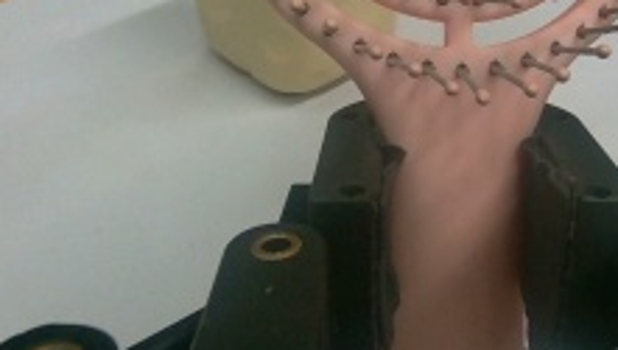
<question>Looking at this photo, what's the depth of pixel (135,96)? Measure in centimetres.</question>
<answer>about 30.9cm</answer>
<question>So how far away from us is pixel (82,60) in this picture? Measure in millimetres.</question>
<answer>about 332mm</answer>
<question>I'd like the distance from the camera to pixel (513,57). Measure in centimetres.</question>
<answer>about 8.2cm</answer>
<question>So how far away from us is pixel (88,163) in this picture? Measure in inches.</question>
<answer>about 11.0in</answer>
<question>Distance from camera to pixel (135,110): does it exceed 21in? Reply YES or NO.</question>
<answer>NO</answer>
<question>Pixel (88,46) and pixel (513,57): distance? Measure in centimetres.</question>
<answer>about 30.3cm</answer>
